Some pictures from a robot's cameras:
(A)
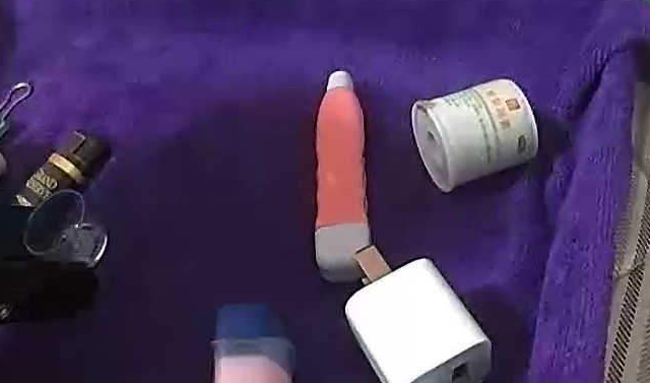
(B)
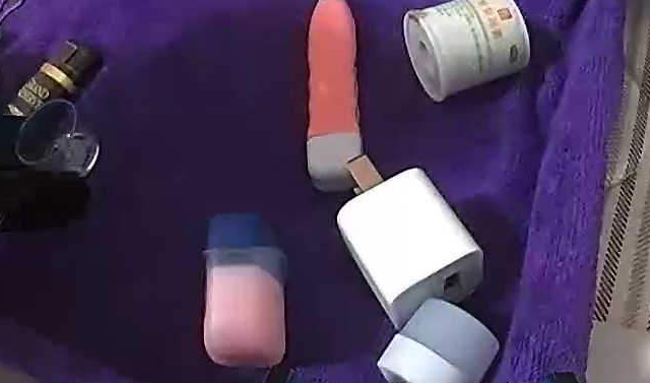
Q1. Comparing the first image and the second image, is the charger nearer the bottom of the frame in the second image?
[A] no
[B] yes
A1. [A] no

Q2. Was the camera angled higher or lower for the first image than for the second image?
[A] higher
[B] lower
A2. [A] higher

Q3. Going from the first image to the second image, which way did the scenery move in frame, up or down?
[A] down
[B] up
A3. [B] up

